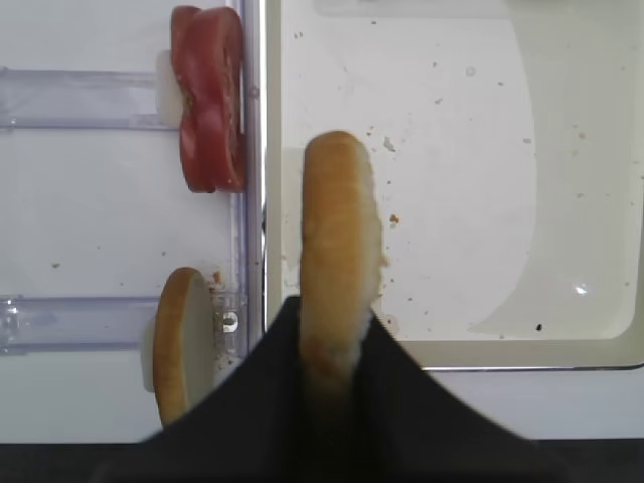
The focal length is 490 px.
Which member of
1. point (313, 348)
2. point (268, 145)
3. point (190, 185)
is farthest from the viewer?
point (268, 145)

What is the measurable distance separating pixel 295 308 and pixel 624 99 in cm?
29.5

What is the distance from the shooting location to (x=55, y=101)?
0.978ft

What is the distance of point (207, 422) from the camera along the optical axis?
6.7 centimetres

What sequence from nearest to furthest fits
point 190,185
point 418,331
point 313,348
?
point 313,348, point 190,185, point 418,331

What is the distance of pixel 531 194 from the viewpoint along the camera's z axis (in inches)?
12.37

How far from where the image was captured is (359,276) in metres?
0.090

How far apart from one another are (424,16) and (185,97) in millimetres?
153

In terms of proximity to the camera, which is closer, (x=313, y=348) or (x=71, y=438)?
(x=313, y=348)

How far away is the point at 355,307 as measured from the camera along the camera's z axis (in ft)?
0.293

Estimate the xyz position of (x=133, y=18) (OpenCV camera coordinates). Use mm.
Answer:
(-112, -118, 294)

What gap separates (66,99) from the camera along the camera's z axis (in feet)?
0.978

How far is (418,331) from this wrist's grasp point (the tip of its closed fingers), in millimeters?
217

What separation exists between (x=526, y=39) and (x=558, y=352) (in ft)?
0.662

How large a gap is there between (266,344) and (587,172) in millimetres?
289

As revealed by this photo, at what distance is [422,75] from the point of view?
0.993 feet

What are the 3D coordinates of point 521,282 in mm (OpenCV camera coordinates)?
(129, 42, 321)

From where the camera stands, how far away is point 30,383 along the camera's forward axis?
1.047ft

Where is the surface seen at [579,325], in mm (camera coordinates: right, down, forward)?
(169, 71, 327)

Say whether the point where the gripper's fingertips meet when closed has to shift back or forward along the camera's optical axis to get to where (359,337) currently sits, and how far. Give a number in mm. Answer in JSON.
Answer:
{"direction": "back", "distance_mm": 28}

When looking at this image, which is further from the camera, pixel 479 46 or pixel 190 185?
pixel 479 46

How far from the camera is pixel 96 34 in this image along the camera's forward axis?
0.294 m

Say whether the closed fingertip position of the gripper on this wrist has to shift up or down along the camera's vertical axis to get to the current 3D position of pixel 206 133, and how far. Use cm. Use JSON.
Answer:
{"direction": "up", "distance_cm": 6.8}

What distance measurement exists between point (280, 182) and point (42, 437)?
0.750ft

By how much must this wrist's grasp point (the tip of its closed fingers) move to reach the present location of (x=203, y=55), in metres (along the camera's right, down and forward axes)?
(-0.056, -0.102, 0.106)

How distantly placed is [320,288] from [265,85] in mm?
226

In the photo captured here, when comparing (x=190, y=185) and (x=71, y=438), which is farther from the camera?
(x=71, y=438)
